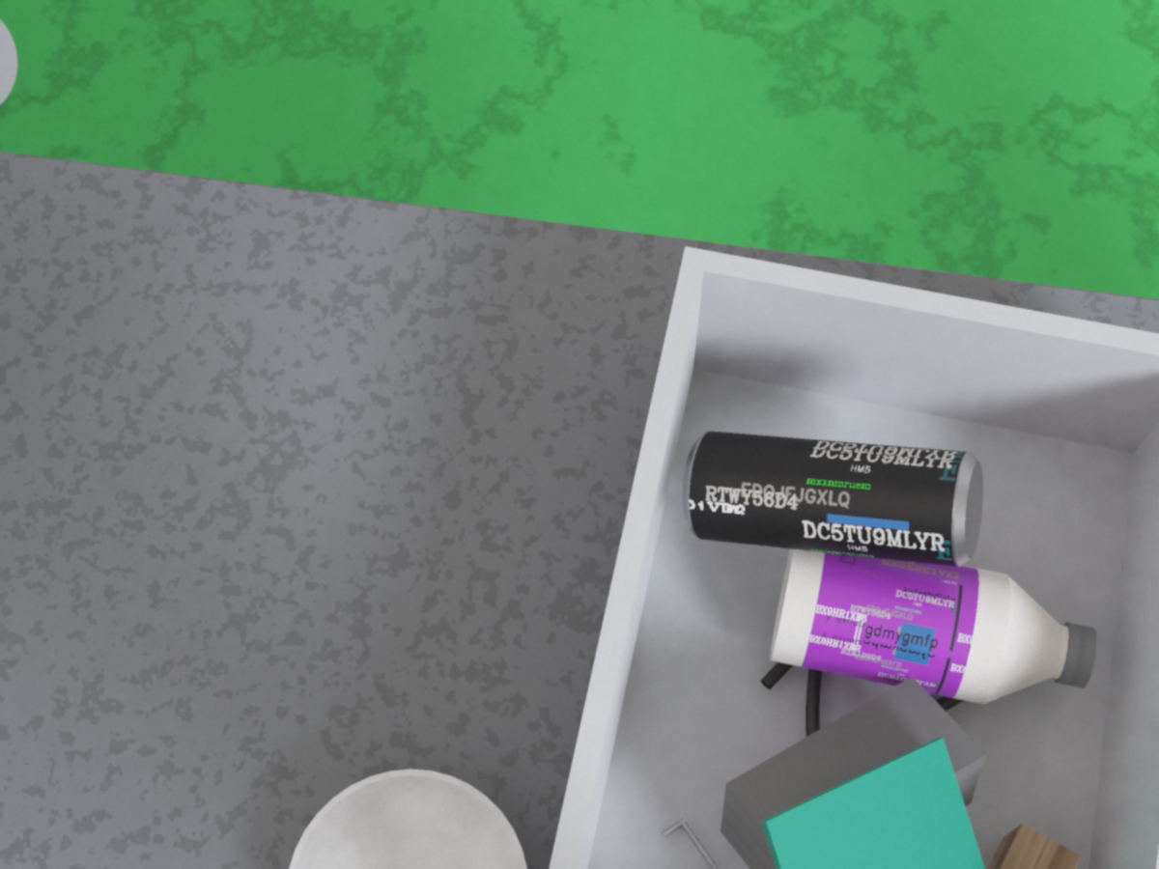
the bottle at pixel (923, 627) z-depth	81.7 cm.
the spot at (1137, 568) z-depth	86.1 cm.
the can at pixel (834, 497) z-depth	79.3 cm.
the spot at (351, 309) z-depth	96.1 cm.
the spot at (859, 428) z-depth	92.6 cm.
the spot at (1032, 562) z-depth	89.7 cm.
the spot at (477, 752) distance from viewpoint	86.9 cm.
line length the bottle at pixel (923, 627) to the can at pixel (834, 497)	8.0 cm.
